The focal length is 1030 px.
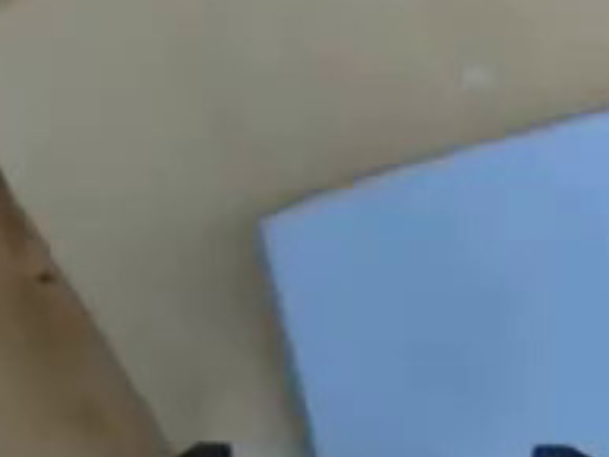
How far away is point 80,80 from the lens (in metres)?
0.093

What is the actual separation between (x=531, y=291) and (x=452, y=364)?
0.011 meters

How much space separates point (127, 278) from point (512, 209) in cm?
3.7

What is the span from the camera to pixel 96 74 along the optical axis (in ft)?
0.305

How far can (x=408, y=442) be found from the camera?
0.332 ft

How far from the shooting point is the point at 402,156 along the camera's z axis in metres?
0.101

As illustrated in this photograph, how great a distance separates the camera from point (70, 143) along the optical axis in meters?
0.094

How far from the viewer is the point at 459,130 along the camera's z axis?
102 millimetres

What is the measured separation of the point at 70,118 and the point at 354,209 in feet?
0.090

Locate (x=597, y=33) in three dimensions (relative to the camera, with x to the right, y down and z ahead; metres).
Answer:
(0.029, -0.019, 0.103)

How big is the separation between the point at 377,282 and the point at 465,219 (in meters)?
0.010

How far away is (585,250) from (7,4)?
0.193 ft

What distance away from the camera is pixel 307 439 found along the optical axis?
100 mm

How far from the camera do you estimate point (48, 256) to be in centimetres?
9.6

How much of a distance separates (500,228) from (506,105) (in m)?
0.013

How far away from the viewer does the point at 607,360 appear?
10.5 centimetres

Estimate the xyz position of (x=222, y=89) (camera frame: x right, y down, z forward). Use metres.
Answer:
(-0.008, -0.013, 0.096)

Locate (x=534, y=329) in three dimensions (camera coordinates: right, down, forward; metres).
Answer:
(0.023, 0.010, 0.102)
